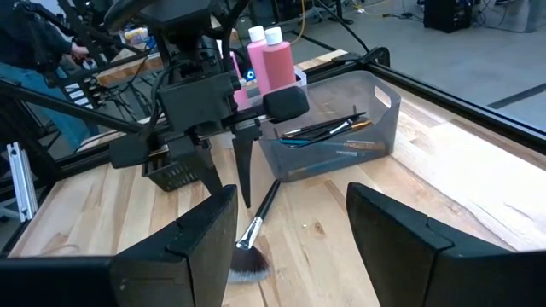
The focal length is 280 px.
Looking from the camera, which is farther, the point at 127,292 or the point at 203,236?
the point at 203,236

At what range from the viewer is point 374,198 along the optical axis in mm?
92

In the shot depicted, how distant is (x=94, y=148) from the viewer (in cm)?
63.4

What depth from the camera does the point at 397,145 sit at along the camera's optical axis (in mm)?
406

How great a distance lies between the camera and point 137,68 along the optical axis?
1.51 m

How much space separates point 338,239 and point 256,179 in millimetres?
162

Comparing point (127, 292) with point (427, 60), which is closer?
point (127, 292)

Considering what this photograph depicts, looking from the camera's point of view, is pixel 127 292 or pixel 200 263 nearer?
pixel 127 292

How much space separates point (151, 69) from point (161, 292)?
1688 mm

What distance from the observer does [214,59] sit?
256 mm

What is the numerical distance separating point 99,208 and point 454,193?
20.94 inches

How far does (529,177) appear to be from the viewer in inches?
12.20

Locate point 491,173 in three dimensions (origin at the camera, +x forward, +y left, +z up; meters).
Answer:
(0.327, -0.261, -0.023)

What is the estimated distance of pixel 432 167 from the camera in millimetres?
358

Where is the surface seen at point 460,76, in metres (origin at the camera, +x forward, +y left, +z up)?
(2.106, -1.438, 0.595)

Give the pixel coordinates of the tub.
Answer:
(337, 136)

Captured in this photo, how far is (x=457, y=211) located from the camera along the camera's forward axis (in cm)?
30.0

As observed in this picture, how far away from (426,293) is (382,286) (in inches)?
0.97
